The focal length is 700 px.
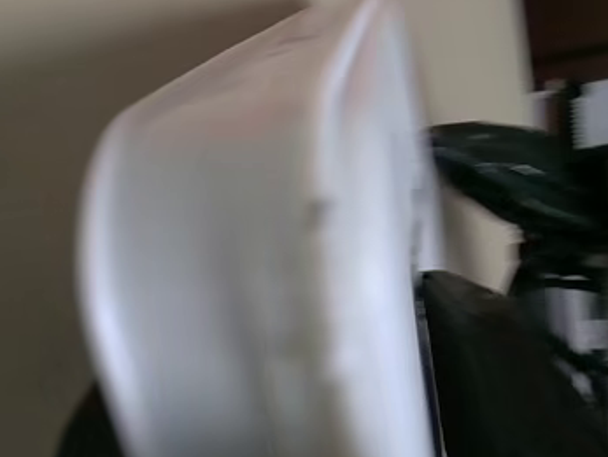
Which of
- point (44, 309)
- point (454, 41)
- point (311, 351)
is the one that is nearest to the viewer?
point (311, 351)

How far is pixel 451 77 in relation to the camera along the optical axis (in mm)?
378

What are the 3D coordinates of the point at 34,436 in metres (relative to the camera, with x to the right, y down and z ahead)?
(-0.047, 0.036, 0.115)

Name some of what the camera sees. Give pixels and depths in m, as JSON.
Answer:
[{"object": "case", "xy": [265, 291], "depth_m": 0.074}]

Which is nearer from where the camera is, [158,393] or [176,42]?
[158,393]

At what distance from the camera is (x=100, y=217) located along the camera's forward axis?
7.7cm

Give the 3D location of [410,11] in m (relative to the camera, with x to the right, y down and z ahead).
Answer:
(0.048, -0.098, 0.323)

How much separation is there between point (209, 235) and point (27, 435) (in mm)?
64

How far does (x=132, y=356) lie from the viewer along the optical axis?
2.95 inches

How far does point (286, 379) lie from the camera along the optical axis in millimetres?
74

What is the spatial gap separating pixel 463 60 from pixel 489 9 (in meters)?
0.102

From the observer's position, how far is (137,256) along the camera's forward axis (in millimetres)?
76

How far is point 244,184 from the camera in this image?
0.246 feet

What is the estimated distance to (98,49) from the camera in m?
0.136

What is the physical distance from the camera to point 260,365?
0.074m

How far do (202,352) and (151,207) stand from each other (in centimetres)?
1.7

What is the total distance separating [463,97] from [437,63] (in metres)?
0.053

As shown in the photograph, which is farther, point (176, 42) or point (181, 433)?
point (176, 42)
